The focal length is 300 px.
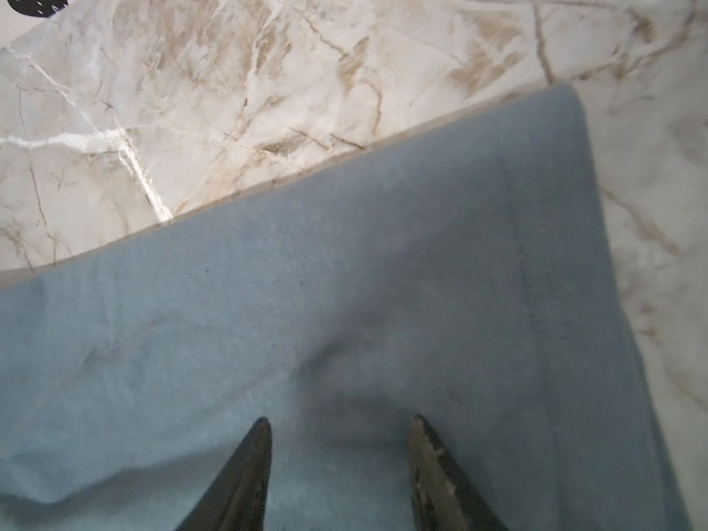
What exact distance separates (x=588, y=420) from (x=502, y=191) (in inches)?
2.60

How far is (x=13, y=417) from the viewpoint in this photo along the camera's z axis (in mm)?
161

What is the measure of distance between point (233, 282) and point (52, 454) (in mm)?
129

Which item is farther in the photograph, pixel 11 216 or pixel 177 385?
pixel 11 216

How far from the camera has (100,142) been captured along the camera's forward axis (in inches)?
6.69

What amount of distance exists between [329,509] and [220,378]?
0.202ft

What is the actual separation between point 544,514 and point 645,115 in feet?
0.367

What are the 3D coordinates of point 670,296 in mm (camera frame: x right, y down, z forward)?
(86, 8, 85)

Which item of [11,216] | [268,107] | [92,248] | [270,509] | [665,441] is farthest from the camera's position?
[11,216]

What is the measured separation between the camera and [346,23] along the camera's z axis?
127 mm

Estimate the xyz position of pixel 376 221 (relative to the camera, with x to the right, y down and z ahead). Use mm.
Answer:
(8, -15, 110)

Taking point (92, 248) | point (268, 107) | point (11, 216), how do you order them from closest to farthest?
point (268, 107), point (92, 248), point (11, 216)

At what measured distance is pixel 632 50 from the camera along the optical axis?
0.310ft

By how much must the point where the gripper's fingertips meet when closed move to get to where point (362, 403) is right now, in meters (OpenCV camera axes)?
(0.008, -0.004, 0.010)

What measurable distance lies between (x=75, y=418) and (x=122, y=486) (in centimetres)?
4.3

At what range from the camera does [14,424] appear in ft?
0.522

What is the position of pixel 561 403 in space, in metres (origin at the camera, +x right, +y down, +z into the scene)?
(0.059, 0.037, 0.088)

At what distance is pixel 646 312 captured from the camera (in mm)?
86

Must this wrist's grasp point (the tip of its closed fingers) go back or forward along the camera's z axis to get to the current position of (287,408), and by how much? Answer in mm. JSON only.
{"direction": "forward", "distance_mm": 18}

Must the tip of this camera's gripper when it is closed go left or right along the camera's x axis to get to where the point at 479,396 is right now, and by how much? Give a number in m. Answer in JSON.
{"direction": "right", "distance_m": 0.043}

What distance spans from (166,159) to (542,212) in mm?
171

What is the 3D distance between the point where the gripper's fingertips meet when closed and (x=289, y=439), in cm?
2.7

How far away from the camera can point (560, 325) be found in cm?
9.0

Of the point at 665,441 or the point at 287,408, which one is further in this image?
the point at 287,408

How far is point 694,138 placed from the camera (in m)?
0.088

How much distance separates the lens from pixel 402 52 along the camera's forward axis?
4.63 inches
